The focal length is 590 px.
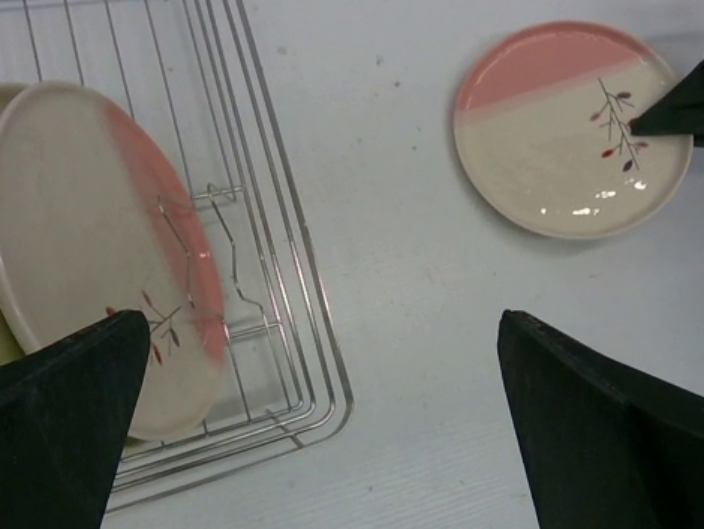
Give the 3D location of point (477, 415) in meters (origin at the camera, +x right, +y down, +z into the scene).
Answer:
(0.102, 0.123, 0.479)

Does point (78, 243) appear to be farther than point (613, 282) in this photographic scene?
No

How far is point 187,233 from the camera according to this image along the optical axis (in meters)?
0.408

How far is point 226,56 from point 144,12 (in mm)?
75

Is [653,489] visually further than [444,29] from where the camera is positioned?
No

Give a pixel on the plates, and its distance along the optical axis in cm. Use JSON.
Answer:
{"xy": [86, 251], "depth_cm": 29.7}

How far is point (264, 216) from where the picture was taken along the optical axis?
18.44 inches

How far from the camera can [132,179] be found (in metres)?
0.357

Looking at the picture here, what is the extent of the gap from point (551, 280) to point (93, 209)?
1.260ft

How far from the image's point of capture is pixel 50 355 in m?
0.109

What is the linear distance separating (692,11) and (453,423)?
1.759ft

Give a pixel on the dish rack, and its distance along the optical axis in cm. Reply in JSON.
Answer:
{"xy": [234, 116], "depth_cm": 47.9}

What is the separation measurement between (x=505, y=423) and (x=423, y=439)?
0.074 m

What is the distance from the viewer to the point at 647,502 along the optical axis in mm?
78

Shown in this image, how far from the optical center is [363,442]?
450mm

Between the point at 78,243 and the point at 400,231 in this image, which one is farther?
the point at 400,231

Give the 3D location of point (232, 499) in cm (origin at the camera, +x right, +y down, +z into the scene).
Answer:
(-8.5, 16.8, 41.8)

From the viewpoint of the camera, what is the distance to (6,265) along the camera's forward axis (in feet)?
0.786

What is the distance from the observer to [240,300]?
0.449 metres
